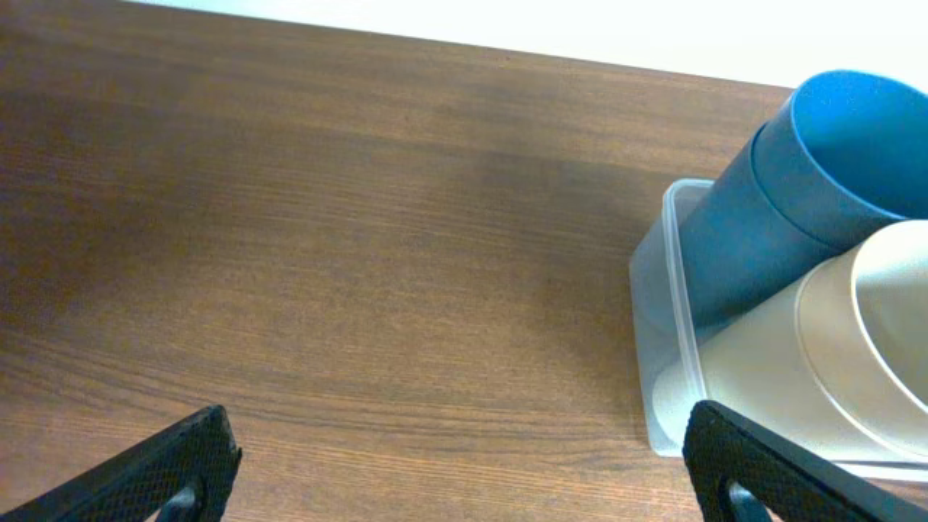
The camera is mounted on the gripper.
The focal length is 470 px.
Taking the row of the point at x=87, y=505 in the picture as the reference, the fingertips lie above it.
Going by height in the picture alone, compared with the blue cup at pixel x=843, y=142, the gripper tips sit lower.
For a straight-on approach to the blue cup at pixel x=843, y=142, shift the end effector 209 millimeters right and 18 millimeters up.
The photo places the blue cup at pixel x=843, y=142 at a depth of 256 millimeters.
